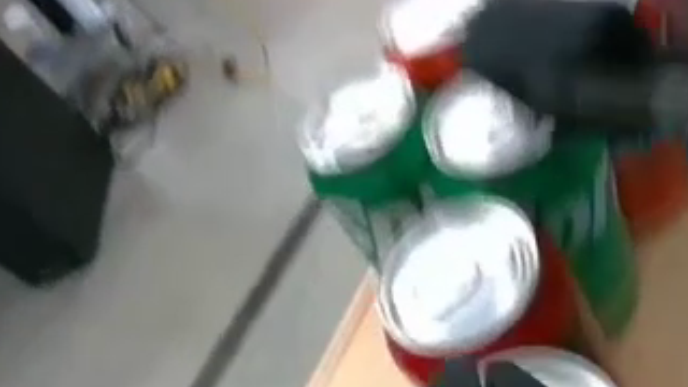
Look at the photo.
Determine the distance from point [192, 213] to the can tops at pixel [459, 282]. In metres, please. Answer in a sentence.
The segment joining point [192, 213] and the can tops at pixel [459, 282] has a length of 2.06 metres.
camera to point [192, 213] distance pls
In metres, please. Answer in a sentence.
Point [192, 213] has a depth from the camera of 2.20 metres.
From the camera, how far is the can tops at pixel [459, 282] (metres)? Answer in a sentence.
The camera is separated from the can tops at pixel [459, 282] by 0.20 metres.
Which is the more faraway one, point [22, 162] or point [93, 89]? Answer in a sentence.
Of the two, point [22, 162] and point [93, 89], the farther is point [93, 89].
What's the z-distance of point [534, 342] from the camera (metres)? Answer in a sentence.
The camera sees point [534, 342] at a depth of 0.19 metres.
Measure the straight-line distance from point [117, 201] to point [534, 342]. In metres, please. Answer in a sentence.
The real-world distance between point [117, 201] and point [534, 342] is approximately 2.45 metres.
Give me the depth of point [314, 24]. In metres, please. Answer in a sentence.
In camera coordinates, point [314, 24] has a depth of 2.60 metres.
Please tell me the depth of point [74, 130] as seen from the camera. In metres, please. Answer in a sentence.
The camera sees point [74, 130] at a depth of 2.58 metres.
